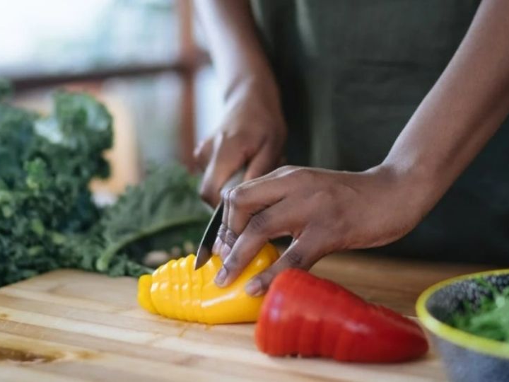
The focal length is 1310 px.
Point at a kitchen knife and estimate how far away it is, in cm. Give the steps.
Pixel: (215, 223)
Opposite edges: (196, 269), (241, 168)
Size in pixels = √((241 − 196)² + (269 − 168)²) = 111 px
True size ≈ 7.3 cm
Depth = focal length × true size ÷ size in pixels = 1310 × 7.3 ÷ 111 = 86.2 cm
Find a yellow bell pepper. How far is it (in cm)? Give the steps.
Pixel: (202, 291)
Opposite edges: (137, 296), (273, 262)
Size in pixels = √((273 − 137)² + (296 − 262)²) = 140 px
True size ≈ 9.1 cm
Depth = focal length × true size ÷ size in pixels = 1310 × 9.1 ÷ 140 = 85.2 cm
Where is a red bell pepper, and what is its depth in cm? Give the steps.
Pixel: (332, 324)
Opposite edges: (261, 307), (428, 346)
Size in pixels = √((428 − 261)² + (346 − 307)²) = 171 px
True size ≈ 10.3 cm
Depth = focal length × true size ÷ size in pixels = 1310 × 10.3 ÷ 171 = 78.9 cm
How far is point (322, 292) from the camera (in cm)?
79.1
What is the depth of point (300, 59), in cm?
111.0
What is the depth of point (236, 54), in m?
1.08
